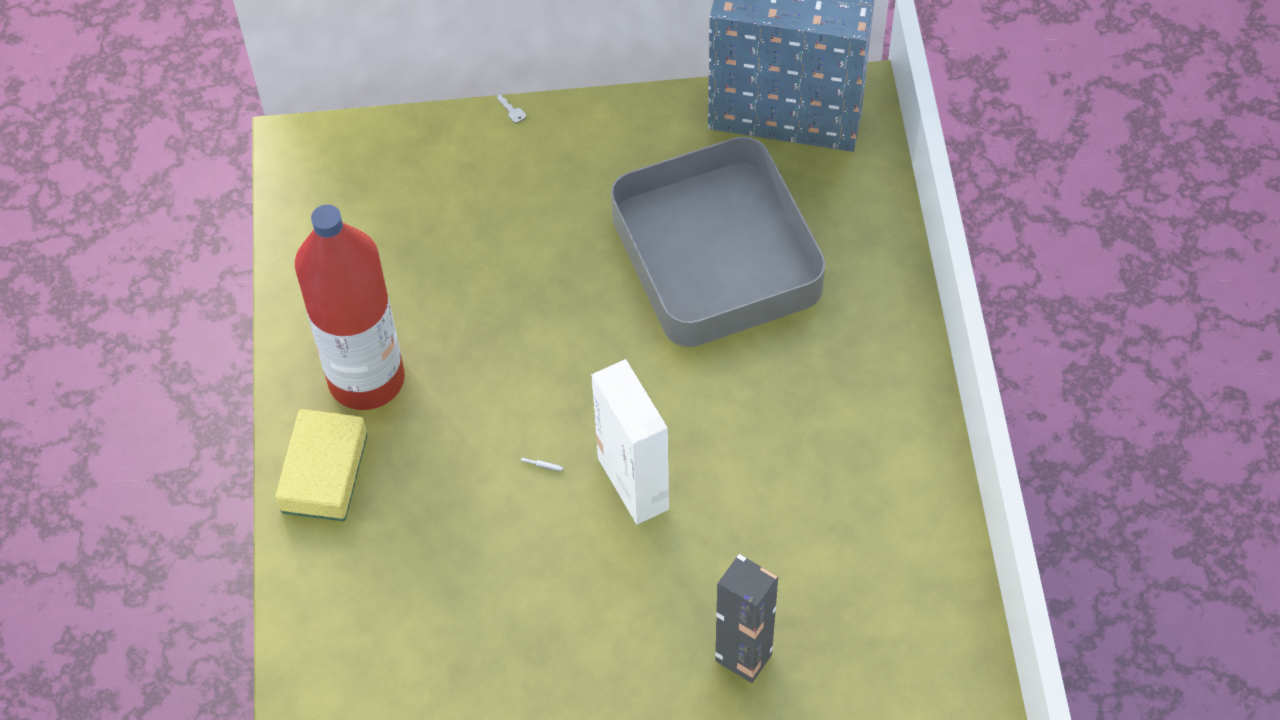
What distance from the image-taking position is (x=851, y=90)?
2452mm

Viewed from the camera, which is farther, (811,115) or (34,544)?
(34,544)

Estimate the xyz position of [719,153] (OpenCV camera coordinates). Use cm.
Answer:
(9.4, -24.5, 251.1)

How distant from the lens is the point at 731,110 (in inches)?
99.62

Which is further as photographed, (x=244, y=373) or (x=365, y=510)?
(x=244, y=373)

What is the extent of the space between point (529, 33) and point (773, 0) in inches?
16.41

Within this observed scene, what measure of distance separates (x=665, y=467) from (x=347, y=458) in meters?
0.354

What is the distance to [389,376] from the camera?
234.2cm

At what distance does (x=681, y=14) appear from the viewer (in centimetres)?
270.0

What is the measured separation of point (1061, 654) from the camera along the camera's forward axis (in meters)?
3.039

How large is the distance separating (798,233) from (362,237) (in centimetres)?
55.2

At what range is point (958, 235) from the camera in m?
2.357

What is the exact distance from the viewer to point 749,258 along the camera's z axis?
246.7 centimetres

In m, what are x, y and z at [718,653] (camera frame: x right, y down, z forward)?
(0.081, 0.303, 2.182)

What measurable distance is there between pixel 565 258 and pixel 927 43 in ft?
4.486

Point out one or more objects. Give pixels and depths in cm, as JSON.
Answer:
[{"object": "sponge", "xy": [321, 465], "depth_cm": 229.4}, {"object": "box", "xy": [789, 69], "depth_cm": 244.4}]

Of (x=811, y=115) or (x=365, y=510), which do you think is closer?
(x=365, y=510)

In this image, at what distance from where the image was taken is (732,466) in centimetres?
232.6
